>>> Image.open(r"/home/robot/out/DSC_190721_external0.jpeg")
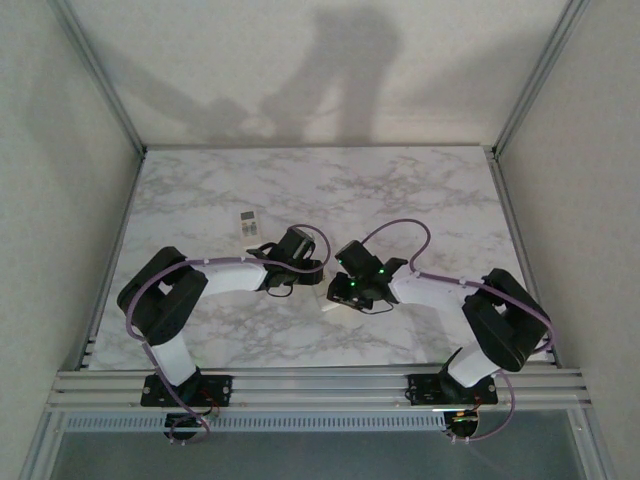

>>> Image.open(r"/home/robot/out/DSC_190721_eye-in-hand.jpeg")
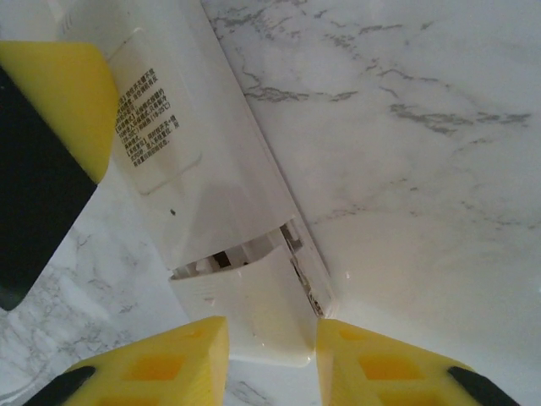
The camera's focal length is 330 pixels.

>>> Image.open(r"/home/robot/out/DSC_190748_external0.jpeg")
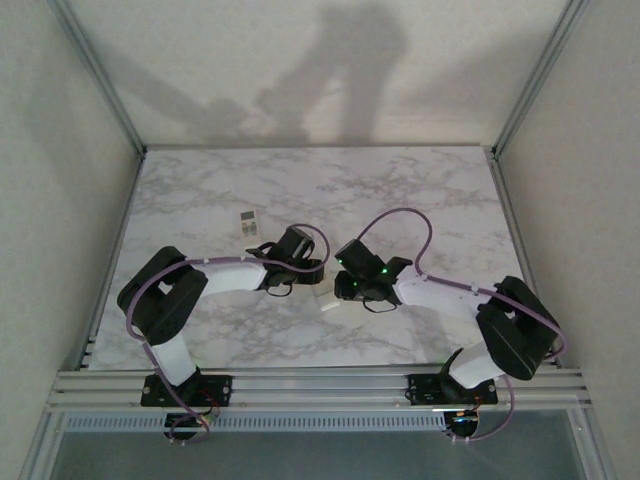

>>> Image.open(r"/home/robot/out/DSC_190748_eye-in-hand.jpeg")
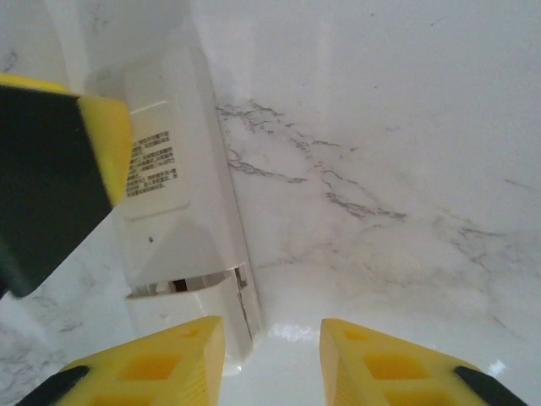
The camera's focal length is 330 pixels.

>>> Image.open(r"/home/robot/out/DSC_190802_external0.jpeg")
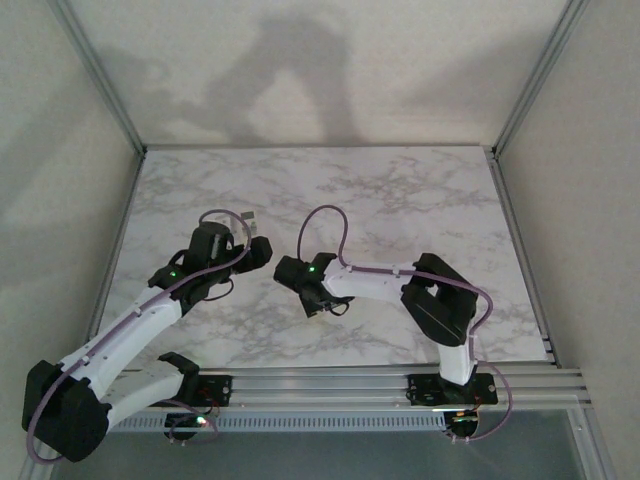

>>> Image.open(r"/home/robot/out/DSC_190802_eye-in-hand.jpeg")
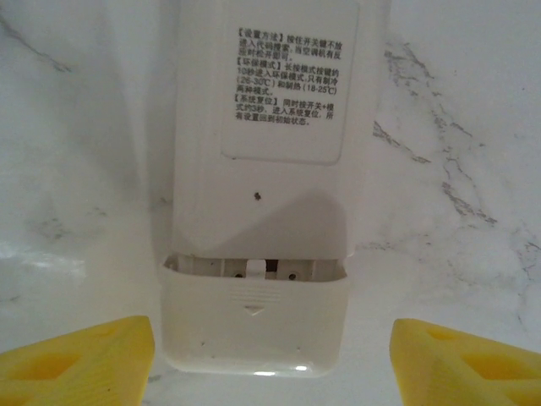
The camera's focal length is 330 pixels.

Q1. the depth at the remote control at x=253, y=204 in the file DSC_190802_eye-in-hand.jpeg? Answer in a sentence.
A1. The depth at the remote control at x=253, y=204 in the file DSC_190802_eye-in-hand.jpeg is 9.0 cm.

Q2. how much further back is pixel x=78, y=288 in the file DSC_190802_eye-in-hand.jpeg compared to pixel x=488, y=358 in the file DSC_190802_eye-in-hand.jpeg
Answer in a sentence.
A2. Depth-wise, pixel x=78, y=288 in the file DSC_190802_eye-in-hand.jpeg exceeds pixel x=488, y=358 in the file DSC_190802_eye-in-hand.jpeg by 3.6 cm.

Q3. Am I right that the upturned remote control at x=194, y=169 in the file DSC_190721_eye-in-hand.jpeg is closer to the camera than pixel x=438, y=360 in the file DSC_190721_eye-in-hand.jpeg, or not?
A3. No

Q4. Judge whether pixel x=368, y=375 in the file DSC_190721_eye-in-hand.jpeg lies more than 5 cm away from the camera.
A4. Yes

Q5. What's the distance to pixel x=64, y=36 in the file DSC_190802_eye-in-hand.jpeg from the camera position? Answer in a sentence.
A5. The estimated depth of pixel x=64, y=36 in the file DSC_190802_eye-in-hand.jpeg from the camera is 9.0 cm.

